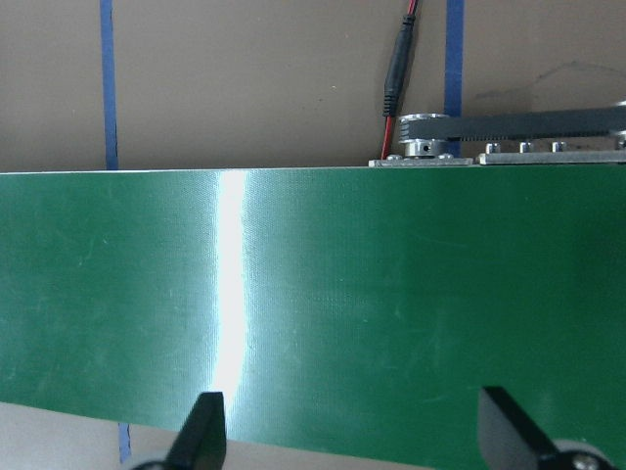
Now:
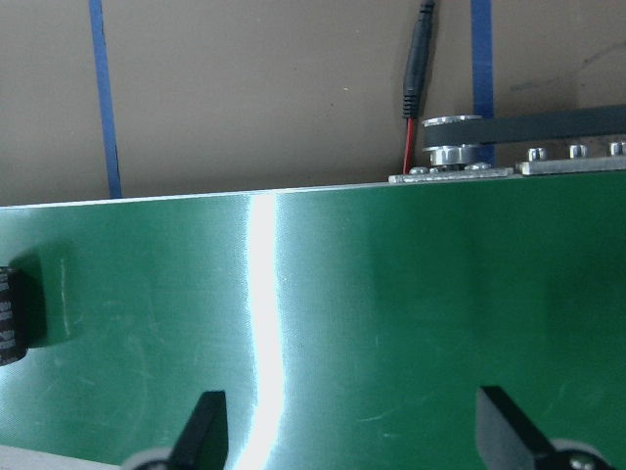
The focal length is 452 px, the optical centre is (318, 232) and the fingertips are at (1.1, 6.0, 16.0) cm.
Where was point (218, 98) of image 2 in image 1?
[216, 87]
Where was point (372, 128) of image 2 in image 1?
[355, 123]
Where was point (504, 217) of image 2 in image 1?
[463, 199]
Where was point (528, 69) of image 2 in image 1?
[492, 79]
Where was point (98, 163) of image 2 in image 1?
[97, 140]
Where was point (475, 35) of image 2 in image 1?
[449, 48]
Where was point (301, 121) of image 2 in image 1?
[292, 113]
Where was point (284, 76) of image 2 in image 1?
[278, 72]
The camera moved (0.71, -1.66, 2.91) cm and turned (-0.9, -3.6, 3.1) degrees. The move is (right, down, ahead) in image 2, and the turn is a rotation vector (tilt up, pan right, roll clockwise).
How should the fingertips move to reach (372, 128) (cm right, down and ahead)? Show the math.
Same point in image 1: (355, 123)
Lens distortion: small
Without the rotation = (355, 123) rotated by (0.9, 3.6, -3.1) degrees = (378, 112)
Shift in y = 112 − 128 = -16 px
Pixels from centre = 112 − 232 = -120 px
Depth = (focal length × move down − pixels from centre × move ahead) ÷ shift = (452 × (-1.66) − (-120) × 2.91) ÷ (-16) = (-750.32 − (-349.2)) ÷ (-16) = -401.12 ÷ (-16) = 25.1 cm
Right of the camera = (x − centre x) × depth ÷ focal length = (372 − 318) × 25.1 ÷ 452 = 3.0 cm
Down from the camera = (y − centre y) × depth ÷ focal length = (128 − 232) × 25.1 ÷ 452 = -5.8 cm
Offset = (right, down, depth) − fingertips = (3.0, -5.8, 25.1) − (1.1, 6.0, 16.0) = (1.9, -11.8, 9.1) cm
If I closed now, would that point be between the fingertips? no
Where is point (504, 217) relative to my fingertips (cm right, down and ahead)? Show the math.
Same point in image 1: (463, 199)
Lens distortion: small
Without the rotation = (463, 199) rotated by (0.9, 3.6, -3.1) degrees = (493, 182)
Shift in y = 182 − 217 = -35 px
Pixels from centre = 182 − 232 = -50 px
Depth = (focal length × move down − pixels from centre × move ahead) ÷ shift = (452 × (-1.66) − (-50) × 2.91) ÷ (-35) = (-750.32 − (-145.5)) ÷ (-35) = -604.82 ÷ (-35) = 17.3 cm
Right of the camera = (x − centre x) × depth ÷ focal length = (504 − 318) × 17.3 ÷ 452 = 7.1 cm
Down from the camera = (y − centre y) × depth ÷ focal length = (217 − 232) × 17.3 ÷ 452 = -0.6 cm
Offset = (right, down, depth) − fingertips = (7.1, -0.6, 17.3) − (1.1, 6.0, 16.0) = (6.0, -6.6, 1.3) cm
If I closed now, would that point be between the fingertips? no
